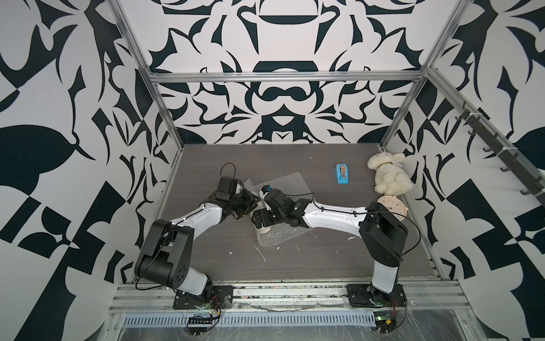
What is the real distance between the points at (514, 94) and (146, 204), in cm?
132.8
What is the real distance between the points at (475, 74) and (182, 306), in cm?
125.7
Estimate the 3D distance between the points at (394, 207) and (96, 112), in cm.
118.3
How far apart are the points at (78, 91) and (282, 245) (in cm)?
84.1
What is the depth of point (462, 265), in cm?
77.0
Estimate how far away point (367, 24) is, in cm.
80.7
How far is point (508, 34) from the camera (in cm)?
61.4
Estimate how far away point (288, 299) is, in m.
0.76
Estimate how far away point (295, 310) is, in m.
0.73
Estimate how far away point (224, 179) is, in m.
0.73
